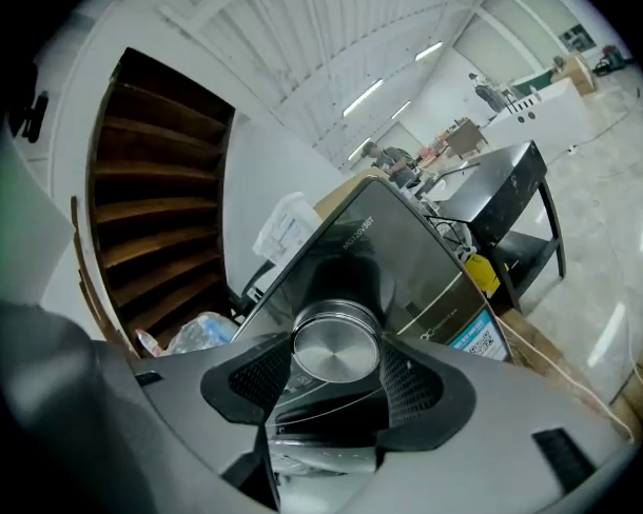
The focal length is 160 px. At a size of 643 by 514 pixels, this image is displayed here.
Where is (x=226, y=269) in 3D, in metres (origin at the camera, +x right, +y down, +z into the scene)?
(-1.153, 0.145, 1.777)

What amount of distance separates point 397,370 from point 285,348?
0.06m

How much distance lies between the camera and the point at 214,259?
1.61m

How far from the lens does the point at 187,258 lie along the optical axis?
4.260 ft

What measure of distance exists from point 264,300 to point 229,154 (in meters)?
2.00

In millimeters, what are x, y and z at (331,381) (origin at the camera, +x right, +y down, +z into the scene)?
(6, 95, 102)

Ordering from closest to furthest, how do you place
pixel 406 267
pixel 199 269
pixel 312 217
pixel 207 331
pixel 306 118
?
1. pixel 406 267
2. pixel 312 217
3. pixel 207 331
4. pixel 199 269
5. pixel 306 118

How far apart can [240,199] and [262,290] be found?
1044 millimetres

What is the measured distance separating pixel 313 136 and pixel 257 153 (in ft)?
7.57

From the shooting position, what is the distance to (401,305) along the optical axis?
0.10 metres

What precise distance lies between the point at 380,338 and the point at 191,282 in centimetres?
190.7

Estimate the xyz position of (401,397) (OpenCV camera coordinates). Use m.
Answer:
(0.040, 0.073, 0.060)

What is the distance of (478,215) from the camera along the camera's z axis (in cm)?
36.4

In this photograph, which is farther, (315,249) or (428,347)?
(315,249)

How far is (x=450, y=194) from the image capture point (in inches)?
25.04

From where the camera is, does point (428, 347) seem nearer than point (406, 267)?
Yes

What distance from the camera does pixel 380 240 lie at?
0.09 meters

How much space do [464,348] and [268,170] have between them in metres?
1.89

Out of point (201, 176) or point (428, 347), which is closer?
point (428, 347)

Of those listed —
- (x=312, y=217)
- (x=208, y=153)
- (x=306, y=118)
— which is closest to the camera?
(x=312, y=217)

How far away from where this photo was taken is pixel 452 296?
0.297ft

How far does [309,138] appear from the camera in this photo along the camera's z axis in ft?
9.99

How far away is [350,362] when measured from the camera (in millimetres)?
93
